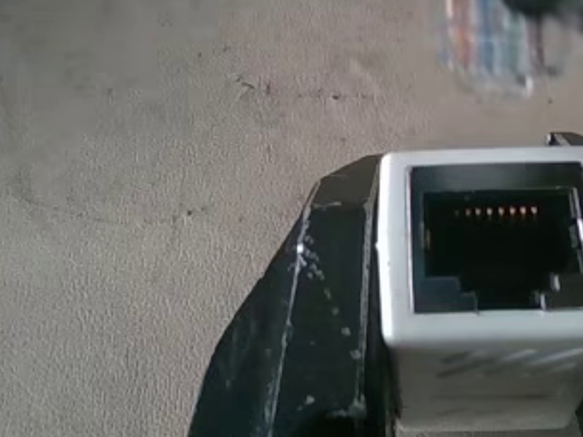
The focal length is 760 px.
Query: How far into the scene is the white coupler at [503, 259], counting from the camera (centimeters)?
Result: 7 cm
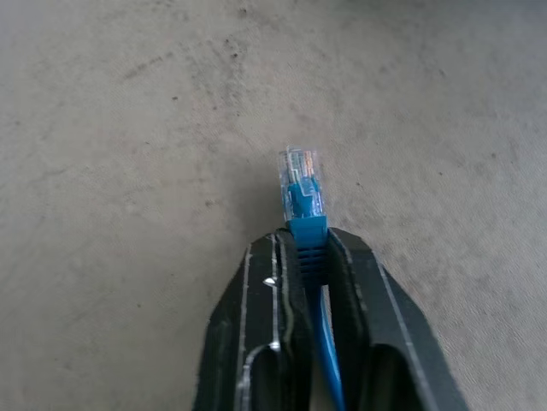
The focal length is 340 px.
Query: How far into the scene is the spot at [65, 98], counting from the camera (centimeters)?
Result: 12 cm
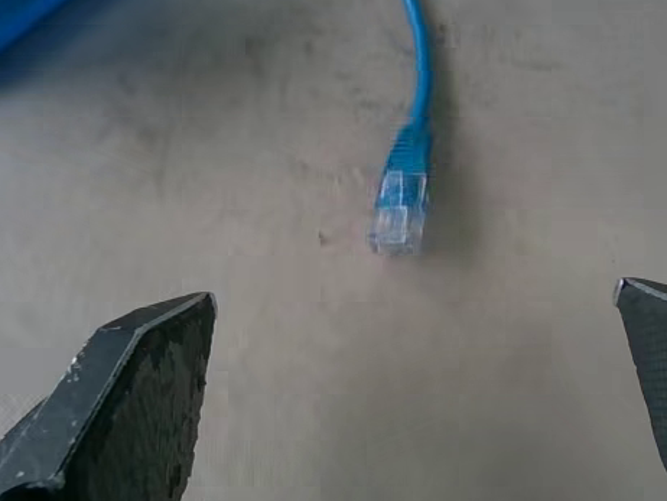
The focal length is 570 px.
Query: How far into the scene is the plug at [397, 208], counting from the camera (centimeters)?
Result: 14 cm
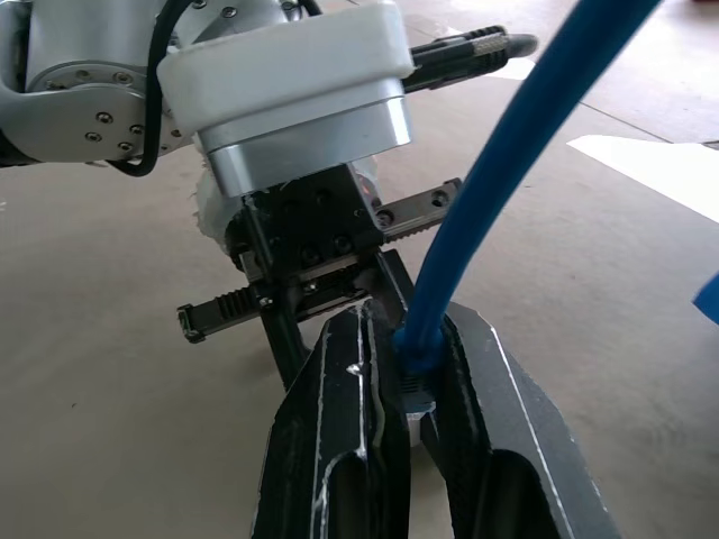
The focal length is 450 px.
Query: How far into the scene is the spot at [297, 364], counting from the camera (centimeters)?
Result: 13 cm
